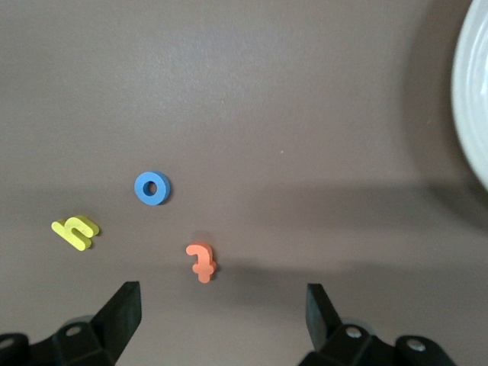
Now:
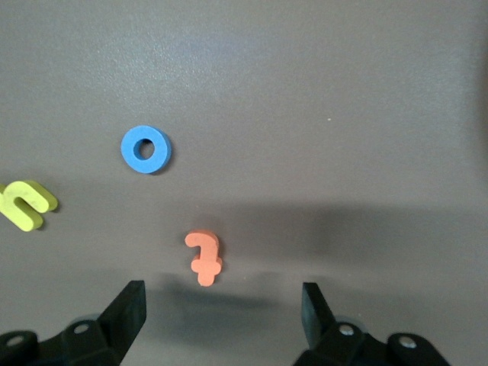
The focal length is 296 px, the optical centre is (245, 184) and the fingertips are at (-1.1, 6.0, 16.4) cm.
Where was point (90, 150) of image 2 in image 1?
[115, 191]
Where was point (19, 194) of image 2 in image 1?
[74, 225]
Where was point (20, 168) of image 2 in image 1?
[73, 207]
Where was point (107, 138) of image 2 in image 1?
[125, 181]
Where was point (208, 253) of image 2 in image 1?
[203, 259]
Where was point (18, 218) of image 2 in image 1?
[75, 242]
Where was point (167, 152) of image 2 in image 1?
[166, 189]
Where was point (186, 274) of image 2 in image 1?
[190, 274]
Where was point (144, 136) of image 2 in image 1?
[149, 179]
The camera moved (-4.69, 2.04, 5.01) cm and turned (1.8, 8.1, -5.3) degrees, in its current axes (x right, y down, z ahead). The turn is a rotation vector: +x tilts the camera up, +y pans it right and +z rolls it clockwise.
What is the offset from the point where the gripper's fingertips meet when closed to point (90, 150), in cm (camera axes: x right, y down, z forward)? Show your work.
In image 1: (115, 191)
Lens distortion: small
Without the rotation = (115, 191) rotated by (-1.8, -8.1, 5.3) degrees = (61, 186)
Shift in y = 186 − 150 = 36 px
Pixels from centre = 186 − 184 = 2 px
Depth = (focal length × move down − pixels from centre × move ahead) / shift = (296 × 2.04 − 2 × 5.01) / 36 = (603.84 − 10.02) / 36 = 593.82 / 36 = 16.5 cm
Right of the camera ≈ -8.8 cm
Down from the camera ≈ -1.9 cm
From the fingertips = (right, down, depth) − fingertips = (-8.8, -1.9, 16.5) − (-1.1, 6.0, 16.4) = (-7.7, -7.9, 0.1) cm
Between the fingers? no
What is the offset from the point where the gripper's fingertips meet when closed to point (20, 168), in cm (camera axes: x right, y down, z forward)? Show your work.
In image 1: (73, 207)
Lens distortion: small
Without the rotation = (73, 207) rotated by (-1.8, -8.1, 5.3) degrees = (9, 199)
Shift in y = 199 − 168 = 31 px
Pixels from centre = 199 − 184 = 15 px
Depth = (focal length × move down − pixels from centre × move ahead) / shift = (296 × 2.04 − 15 × 5.01) / 31 = (603.84 − 75.15) / 31 = 528.69 / 31 = 17.1 cm
Right of the camera ≈ -13.2 cm
Down from the camera ≈ -0.9 cm
From the fingertips = (right, down, depth) − fingertips = (-13.2, -0.9, 17.1) − (-1.1, 6.0, 16.4) = (-12.1, -6.9, 0.7) cm
Between the fingers? no
